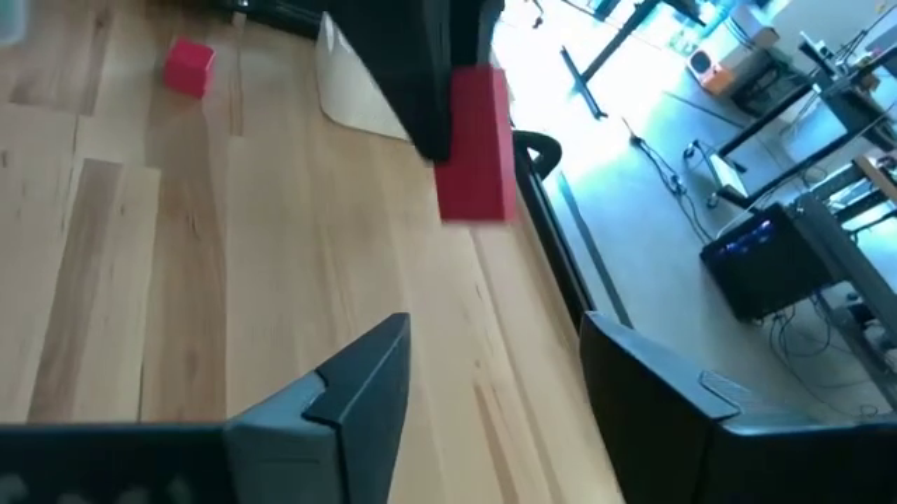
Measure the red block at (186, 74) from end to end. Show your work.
Real size: about 4.2 cm
Edges: (181, 92), (197, 44)
Size in pixels = sqrt((197 - 181)^2 + (92 - 44)^2) = 51 px
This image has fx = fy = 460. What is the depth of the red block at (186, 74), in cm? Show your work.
Distance = focal length * real size / size in pixels = 460 * 4.2 / 51 = 37.9 cm
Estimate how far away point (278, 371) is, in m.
0.297
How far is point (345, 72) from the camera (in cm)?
41.5
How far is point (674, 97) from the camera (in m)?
4.291
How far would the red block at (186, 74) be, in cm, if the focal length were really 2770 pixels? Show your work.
Distance = focal length * real size / size in pixels = 2770 * 4.2 / 51 = 228.1 cm
